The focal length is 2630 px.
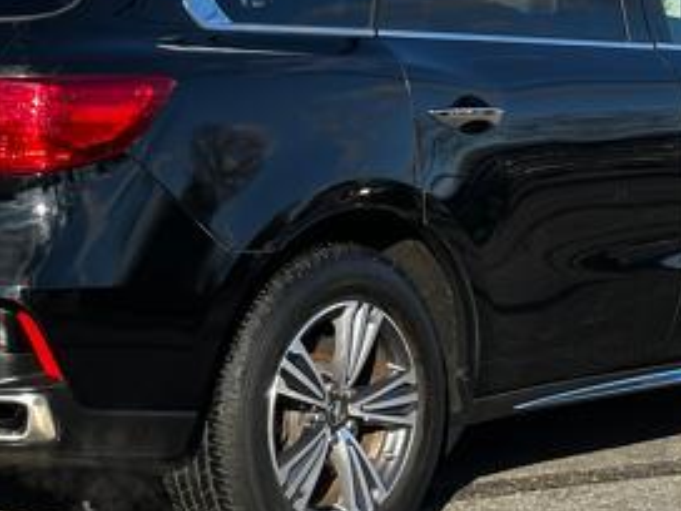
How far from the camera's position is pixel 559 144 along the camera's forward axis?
6650 mm

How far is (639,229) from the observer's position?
22.7ft

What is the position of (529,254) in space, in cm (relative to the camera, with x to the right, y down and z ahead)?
(47, 0, 660)

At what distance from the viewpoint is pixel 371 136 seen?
20.1ft

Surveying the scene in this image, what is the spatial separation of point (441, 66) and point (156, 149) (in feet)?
3.40

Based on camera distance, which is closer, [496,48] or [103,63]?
[103,63]

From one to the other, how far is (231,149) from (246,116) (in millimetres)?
92

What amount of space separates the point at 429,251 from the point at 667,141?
0.92 meters

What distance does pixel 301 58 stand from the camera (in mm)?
6054

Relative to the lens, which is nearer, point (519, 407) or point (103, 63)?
point (103, 63)

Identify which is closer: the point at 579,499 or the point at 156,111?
the point at 156,111

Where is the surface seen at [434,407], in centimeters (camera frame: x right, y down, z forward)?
(23, 37, 638)

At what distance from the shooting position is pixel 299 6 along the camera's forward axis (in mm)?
6192

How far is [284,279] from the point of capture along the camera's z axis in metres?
5.95

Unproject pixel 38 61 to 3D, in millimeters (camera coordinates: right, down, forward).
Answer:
(-634, -408, 5522)

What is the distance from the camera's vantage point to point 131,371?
5.65 meters

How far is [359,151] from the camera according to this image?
6.08 m

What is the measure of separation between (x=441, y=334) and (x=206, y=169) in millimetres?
1002

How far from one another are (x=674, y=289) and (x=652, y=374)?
9.9 inches

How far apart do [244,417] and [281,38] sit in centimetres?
89

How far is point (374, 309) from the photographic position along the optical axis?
20.3 ft
